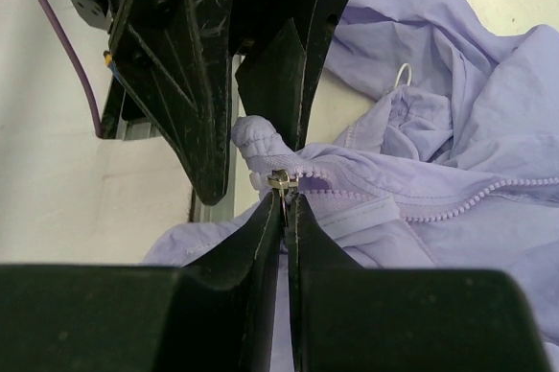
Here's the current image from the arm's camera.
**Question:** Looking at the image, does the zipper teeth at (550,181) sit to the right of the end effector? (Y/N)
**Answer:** Y

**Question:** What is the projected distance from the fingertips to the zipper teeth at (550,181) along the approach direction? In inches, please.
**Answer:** 1.8 in

